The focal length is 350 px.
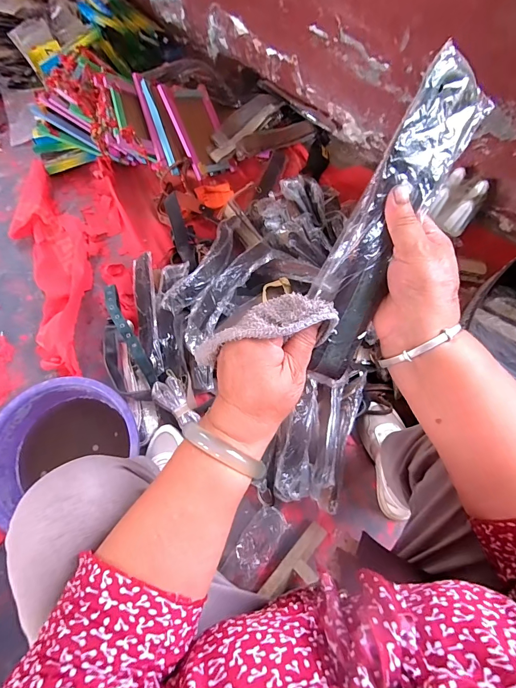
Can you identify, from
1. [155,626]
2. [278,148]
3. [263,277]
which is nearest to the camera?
[155,626]

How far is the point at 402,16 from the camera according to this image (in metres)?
0.73

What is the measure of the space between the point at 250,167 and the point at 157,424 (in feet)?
2.44

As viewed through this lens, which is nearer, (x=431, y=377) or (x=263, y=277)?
(x=431, y=377)

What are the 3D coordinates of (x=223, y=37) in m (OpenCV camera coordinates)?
(-0.102, -0.901, 1.041)

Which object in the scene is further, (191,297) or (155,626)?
(191,297)

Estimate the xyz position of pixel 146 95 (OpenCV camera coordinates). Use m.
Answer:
(-0.271, -0.606, 0.864)

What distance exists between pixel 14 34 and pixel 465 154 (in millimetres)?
1290

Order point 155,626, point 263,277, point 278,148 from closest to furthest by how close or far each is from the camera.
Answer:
point 155,626 → point 263,277 → point 278,148

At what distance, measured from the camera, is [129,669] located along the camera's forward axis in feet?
0.75

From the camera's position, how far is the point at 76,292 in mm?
844

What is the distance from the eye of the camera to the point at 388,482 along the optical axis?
644 millimetres

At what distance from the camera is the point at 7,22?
1015mm

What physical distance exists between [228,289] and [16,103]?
96.8 cm

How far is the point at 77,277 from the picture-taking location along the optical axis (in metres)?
0.87

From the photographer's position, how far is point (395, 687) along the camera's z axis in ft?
0.62

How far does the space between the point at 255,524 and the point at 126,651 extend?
524mm

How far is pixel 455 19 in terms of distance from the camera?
673 millimetres

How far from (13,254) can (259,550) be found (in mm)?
937

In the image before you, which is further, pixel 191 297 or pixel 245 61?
pixel 245 61

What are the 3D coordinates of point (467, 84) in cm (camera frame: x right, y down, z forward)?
(15.9, -19.6, 26.8)

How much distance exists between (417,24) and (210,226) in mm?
611

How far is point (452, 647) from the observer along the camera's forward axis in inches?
8.23
